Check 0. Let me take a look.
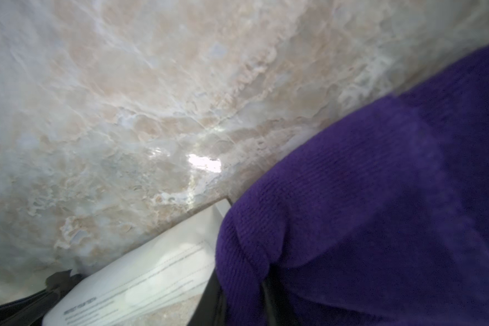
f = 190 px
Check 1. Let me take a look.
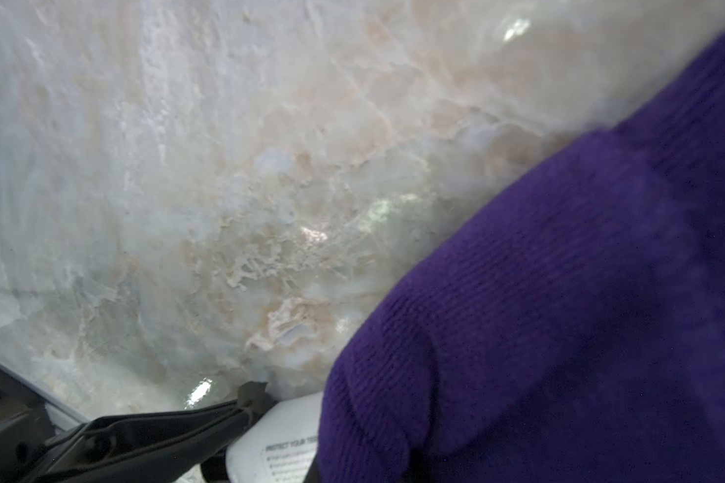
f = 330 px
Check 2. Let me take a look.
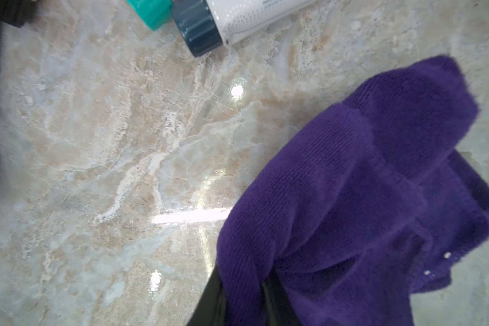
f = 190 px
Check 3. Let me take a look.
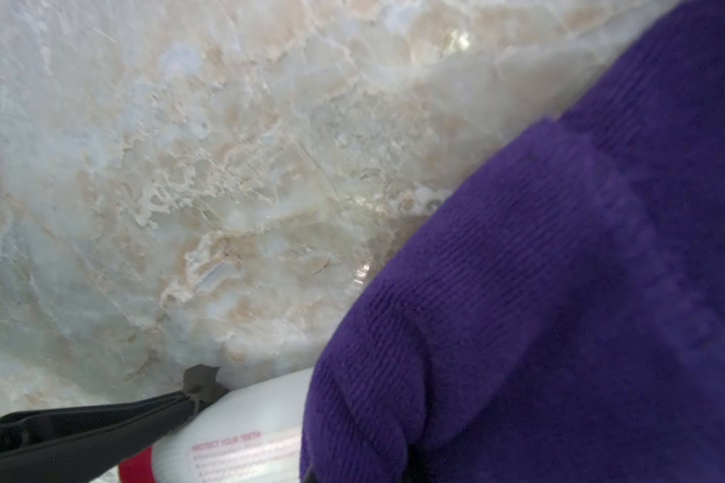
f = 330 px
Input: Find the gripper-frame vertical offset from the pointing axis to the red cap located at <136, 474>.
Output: Down by 3.5 cm
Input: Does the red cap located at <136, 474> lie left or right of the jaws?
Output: Left
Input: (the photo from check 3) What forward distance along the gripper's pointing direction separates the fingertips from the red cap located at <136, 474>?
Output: 1.7 cm
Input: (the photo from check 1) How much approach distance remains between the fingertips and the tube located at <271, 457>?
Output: 1.9 cm
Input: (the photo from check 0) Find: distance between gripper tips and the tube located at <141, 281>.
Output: 6.7 cm
